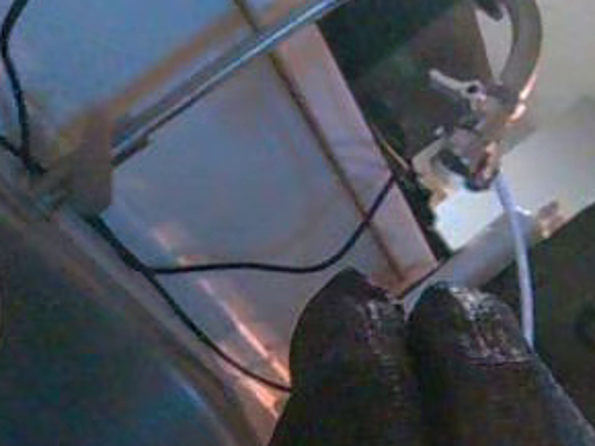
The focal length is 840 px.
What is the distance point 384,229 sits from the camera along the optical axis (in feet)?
2.553

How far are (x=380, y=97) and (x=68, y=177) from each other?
272 mm

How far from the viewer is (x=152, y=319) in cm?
64.1

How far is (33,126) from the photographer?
563 millimetres

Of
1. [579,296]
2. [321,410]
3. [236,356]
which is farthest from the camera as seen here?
[236,356]

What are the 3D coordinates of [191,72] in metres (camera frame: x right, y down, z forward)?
(-0.076, -0.107, 0.601)

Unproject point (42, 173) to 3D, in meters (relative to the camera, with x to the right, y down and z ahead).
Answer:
(-0.172, -0.032, 0.563)

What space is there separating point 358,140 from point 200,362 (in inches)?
8.93

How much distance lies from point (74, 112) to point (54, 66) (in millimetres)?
38

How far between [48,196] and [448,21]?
346 millimetres

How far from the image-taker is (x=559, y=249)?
0.677m

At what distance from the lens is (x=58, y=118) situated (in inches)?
22.65

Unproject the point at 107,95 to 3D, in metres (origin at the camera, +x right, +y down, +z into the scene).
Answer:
(-0.132, -0.088, 0.583)

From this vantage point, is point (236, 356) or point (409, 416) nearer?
point (409, 416)

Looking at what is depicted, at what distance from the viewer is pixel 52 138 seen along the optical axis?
575 mm

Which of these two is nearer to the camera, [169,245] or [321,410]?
[321,410]

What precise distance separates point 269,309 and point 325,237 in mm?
95

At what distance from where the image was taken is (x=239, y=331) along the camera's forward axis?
80.8cm

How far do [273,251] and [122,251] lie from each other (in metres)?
0.159

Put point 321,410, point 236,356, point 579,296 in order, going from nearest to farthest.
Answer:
point 321,410, point 579,296, point 236,356

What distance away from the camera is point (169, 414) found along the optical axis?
62.2cm

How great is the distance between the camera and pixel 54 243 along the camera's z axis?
1.774ft

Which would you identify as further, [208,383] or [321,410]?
[208,383]
